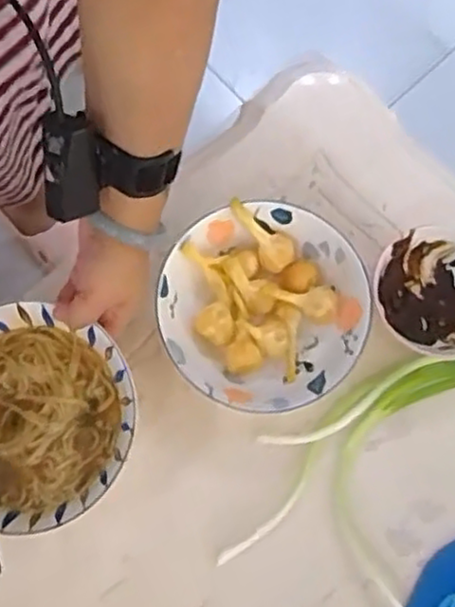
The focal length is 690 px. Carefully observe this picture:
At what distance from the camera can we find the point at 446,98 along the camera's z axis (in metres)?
1.328

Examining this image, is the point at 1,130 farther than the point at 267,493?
Yes

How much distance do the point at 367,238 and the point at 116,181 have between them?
274 mm

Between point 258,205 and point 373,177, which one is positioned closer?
point 258,205

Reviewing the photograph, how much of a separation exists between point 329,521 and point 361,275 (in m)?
0.209

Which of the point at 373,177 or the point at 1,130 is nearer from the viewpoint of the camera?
the point at 373,177

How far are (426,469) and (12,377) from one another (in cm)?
36.2

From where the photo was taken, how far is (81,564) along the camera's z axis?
58.8cm

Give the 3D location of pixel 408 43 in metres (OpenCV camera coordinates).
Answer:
(0.326, -0.471, 1.224)

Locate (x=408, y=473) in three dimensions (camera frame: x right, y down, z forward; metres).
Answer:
(0.156, 0.145, 0.611)

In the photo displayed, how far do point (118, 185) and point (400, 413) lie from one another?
322 mm

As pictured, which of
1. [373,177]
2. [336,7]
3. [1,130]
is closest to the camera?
[373,177]

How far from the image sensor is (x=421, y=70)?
4.026ft

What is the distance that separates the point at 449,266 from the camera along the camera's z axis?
24.79 inches

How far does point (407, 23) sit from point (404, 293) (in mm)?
794

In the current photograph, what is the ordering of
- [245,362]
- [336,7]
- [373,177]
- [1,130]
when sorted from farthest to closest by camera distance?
[336,7], [1,130], [373,177], [245,362]

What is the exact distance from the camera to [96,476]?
1.848 feet

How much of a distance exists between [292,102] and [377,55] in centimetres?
62.6

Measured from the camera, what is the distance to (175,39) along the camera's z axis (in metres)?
0.395

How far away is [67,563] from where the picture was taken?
0.592 m

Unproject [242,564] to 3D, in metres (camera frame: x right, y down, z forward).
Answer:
(0.012, 0.214, 0.589)

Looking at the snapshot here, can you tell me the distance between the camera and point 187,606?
0.584 metres

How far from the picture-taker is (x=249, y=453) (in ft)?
2.010
